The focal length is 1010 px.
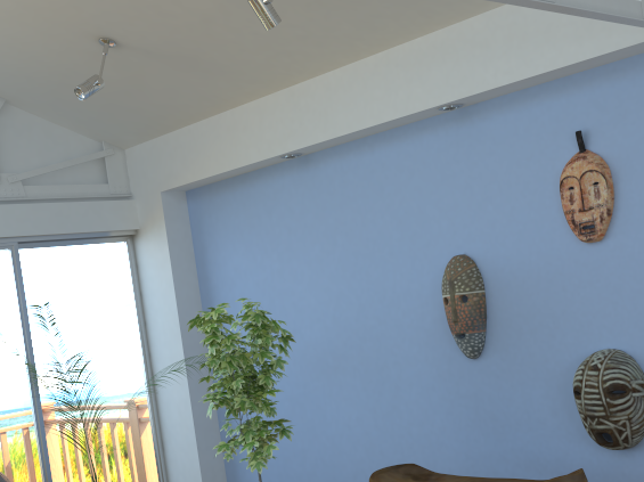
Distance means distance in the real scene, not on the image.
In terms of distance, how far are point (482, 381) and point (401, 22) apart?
1819 mm

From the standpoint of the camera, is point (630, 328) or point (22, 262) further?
point (22, 262)

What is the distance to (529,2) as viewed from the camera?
3.45 m

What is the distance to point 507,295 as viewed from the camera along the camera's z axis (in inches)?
195

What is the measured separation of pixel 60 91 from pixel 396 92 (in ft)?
7.29

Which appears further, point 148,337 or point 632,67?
point 148,337

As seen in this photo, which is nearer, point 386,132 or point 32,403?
point 386,132

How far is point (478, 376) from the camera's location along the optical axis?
5.12m

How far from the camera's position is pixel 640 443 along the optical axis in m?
4.47

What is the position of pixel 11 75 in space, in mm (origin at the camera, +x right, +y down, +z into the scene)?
(-1829, -970, 6096)

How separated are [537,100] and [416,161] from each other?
798 mm

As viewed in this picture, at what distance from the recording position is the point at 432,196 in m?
5.28

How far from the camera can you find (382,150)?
18.1ft

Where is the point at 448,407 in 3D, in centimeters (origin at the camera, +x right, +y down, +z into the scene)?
(67, 88, 528)

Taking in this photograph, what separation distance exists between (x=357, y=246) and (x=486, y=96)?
4.05 ft

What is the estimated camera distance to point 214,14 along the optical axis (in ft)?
16.7

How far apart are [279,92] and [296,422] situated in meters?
1.98

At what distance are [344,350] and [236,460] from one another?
1.35 meters

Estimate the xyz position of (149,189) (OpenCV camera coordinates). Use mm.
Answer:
(-1144, -337, 6791)

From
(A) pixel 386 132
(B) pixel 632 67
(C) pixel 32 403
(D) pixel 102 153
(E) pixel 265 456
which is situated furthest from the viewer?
(D) pixel 102 153

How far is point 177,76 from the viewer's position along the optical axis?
5.81 metres

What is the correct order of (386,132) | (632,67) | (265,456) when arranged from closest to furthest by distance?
(632,67)
(265,456)
(386,132)

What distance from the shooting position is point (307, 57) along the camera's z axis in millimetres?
5380
